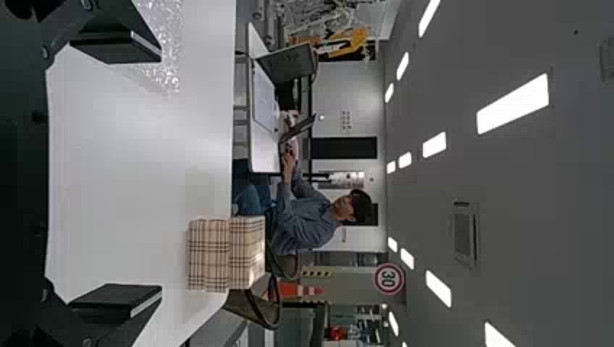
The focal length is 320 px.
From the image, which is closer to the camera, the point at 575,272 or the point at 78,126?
the point at 78,126

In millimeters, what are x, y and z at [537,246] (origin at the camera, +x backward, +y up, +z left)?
(-2581, -617, -1877)

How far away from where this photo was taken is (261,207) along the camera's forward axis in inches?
80.02

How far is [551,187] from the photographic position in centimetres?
243.9

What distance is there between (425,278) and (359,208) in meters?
4.288

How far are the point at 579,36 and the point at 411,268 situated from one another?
5.017 meters

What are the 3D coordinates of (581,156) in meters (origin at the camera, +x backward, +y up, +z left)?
(-2.144, 0.107, -1.858)

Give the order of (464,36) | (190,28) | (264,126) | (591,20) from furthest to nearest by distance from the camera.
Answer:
(464,36) → (591,20) → (264,126) → (190,28)

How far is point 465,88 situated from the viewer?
12.995 feet

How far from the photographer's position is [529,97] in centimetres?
266.6

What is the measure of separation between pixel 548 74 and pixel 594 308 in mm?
1724

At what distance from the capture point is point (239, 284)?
45.7cm

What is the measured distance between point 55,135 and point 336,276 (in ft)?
24.512

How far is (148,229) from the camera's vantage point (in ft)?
1.224

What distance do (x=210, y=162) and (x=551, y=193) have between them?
2.792m

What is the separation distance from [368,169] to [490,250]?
4.818 meters

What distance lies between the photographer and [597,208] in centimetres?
201.9

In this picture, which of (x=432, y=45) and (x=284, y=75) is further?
(x=432, y=45)

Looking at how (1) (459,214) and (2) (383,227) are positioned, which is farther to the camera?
(2) (383,227)

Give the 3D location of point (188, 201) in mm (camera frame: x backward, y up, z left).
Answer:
(-477, -45, 186)

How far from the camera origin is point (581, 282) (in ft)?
7.030

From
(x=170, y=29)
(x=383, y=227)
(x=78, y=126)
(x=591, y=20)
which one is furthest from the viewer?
(x=383, y=227)

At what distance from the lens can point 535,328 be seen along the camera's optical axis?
263.3 centimetres
